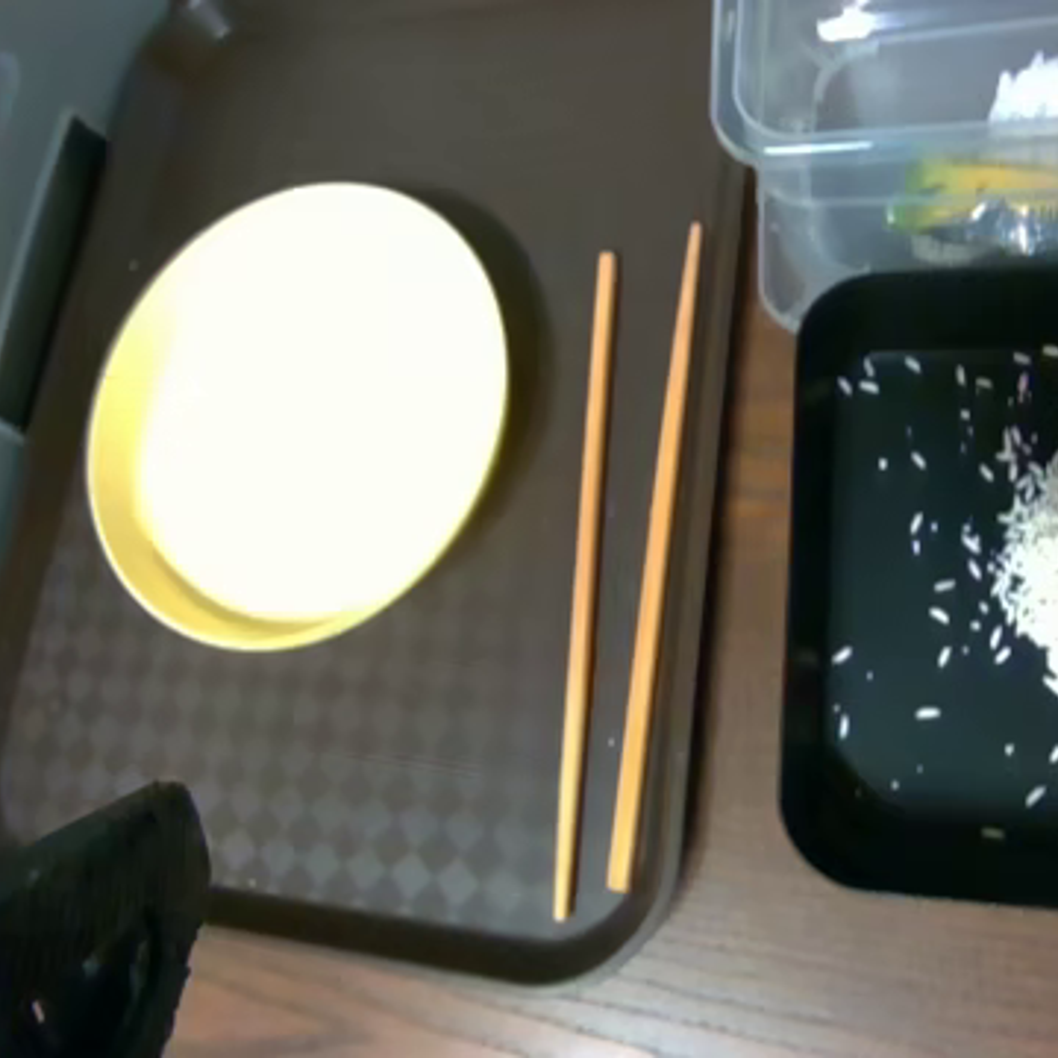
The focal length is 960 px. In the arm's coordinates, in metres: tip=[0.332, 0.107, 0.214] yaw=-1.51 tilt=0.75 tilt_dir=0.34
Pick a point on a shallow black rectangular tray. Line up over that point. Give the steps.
Shallow black rectangular tray: at (900, 783)
Where the gripper would land: (836, 833)
Gap right in the image ≈ 0.020 m
Gap up in the image ≈ 0.015 m
Image right, in the arm's axes = (cos(yaw), sin(yaw)) = (cos(-1.51), sin(-1.51)) = (0.061, -0.998)
Image up, in the arm's axes = (-sin(yaw), cos(yaw)) = (0.998, 0.061)
Move = gap right * image right + gap up * image up = 0.020 * (0.061, -0.998) + 0.015 * (0.998, 0.061) = (0.016, -0.019) m
Goal = tip + move = (0.332, 0.107) + (0.016, -0.019) = (0.348, 0.088) m
Length of the move = sqrt(0.016^2 + (-0.019)^2) = 0.025 m
Lined up to begin with (within 0.02 m)? 0.025 >= 0.02, so no
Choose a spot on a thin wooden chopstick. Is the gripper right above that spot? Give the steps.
Thin wooden chopstick: at (642, 703)
Where the gripper would land: (836, 833)
Gap right in the image ≈ -0.062 m
Gap up in the image ≈ 0.040 m
Image right, in the arm's axes = (cos(yaw), sin(yaw)) = (cos(-1.51), sin(-1.51)) = (0.061, -0.998)
Image up, in the arm's axes = (-sin(yaw), cos(yaw)) = (0.998, 0.061)
Move = gap right * image right + gap up * image up = -0.062 * (0.061, -0.998) + 0.040 * (0.998, 0.061) = (0.036, 0.064) m
Goal = tip + move = (0.332, 0.107) + (0.036, 0.064) = (0.368, 0.171) m
Length of the move = sqrt(0.036^2 + 0.064^2) = 0.073 m
Lined up (within 0.02 m)? 0.073 >= 0.02, so no
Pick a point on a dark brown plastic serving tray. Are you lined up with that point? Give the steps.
Dark brown plastic serving tray: at (360, 750)
Where the gripper would land: (836, 833)
Gap right in the image ≈ -0.170 m
Gap up in the image ≈ 0.025 m
Image right, in the arm's axes = (cos(yaw), sin(yaw)) = (cos(-1.51), sin(-1.51)) = (0.061, -0.998)
Image up, in the arm's axes = (-sin(yaw), cos(yaw)) = (0.998, 0.061)
Move = gap right * image right + gap up * image up = -0.170 * (0.061, -0.998) + 0.025 * (0.998, 0.061) = (0.015, 0.171) m
Goal = tip + move = (0.332, 0.107) + (0.015, 0.171) = (0.347, 0.278) m
Length of the move = sqrt(0.015^2 + 0.171^2) = 0.172 m
Lined up (within 0.02 m)? 0.172 >= 0.02, so no
